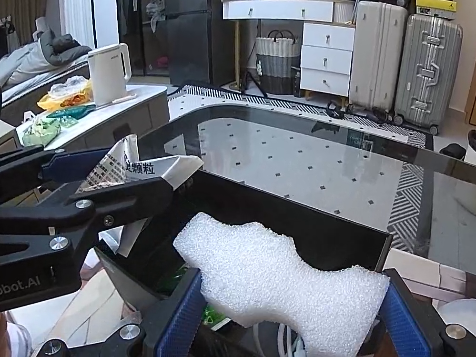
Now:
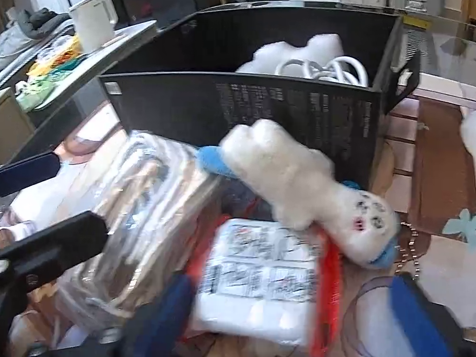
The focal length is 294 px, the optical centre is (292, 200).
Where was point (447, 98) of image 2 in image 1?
[422, 290]
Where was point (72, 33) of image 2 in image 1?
[87, 75]
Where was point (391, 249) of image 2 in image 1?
out of view
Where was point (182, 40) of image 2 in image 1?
[175, 200]
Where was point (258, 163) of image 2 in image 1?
out of view
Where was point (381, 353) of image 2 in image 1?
out of view
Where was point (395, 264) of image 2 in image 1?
out of view
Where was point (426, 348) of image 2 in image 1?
on the gripper
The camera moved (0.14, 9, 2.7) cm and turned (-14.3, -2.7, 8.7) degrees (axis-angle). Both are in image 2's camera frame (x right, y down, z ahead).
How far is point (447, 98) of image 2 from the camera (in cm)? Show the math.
In image 1: (422, 290)
Lens distortion: too large to triangulate
Depth by eye: about 22.0 cm
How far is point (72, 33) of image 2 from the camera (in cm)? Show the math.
In image 1: (87, 75)
Lens distortion: too large to triangulate
Depth by eye: about 118.6 cm
